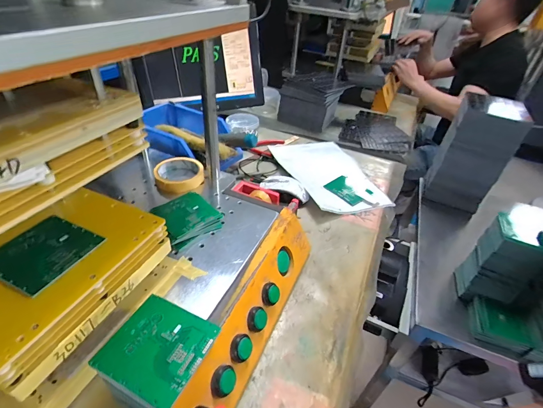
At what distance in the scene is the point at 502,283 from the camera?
590mm

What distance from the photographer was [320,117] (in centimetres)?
97.7

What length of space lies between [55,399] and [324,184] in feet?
2.016

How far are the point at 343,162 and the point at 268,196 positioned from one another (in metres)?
0.334

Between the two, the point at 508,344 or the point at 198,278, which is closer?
the point at 198,278

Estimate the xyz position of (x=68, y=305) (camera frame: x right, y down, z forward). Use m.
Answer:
(-0.188, 0.093, 0.277)

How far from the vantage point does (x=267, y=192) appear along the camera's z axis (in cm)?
58.0

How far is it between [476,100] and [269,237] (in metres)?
0.627

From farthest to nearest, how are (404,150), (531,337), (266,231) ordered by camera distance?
1. (404,150)
2. (531,337)
3. (266,231)

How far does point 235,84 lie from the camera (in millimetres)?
879

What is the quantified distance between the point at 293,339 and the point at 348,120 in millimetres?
836

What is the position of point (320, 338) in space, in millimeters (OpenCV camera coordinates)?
(72, 195, 436)

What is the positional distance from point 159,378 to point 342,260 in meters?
0.376

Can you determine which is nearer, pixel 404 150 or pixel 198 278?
pixel 198 278

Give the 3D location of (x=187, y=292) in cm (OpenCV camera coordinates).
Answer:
(-10.9, 11.4, 38.9)

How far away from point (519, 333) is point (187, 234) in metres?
0.614

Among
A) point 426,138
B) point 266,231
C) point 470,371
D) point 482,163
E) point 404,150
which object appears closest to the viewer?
point 266,231

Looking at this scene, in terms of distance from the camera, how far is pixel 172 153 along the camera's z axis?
2.173ft

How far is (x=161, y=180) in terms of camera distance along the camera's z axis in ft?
1.779

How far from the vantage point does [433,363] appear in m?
0.715

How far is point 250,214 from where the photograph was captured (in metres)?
0.511

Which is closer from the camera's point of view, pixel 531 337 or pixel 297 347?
pixel 297 347

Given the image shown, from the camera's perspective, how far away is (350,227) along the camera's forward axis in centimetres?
62.7
